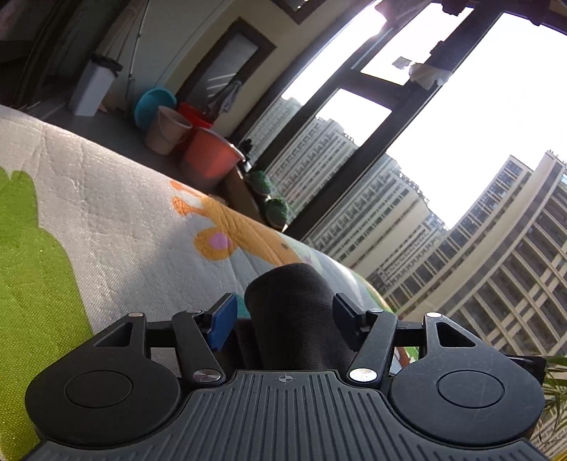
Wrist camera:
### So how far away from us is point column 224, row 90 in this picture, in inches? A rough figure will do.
The camera is 77 inches from point column 224, row 90.

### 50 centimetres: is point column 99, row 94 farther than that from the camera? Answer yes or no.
yes

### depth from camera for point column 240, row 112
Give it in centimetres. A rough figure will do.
The camera is 215 centimetres from point column 240, row 112.

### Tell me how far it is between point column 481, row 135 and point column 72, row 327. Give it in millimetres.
Somewhere around 1391 millimetres.

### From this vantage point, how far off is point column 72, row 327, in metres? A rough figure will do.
0.10 metres from the camera.

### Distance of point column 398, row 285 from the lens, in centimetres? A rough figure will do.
111 centimetres, roughly.

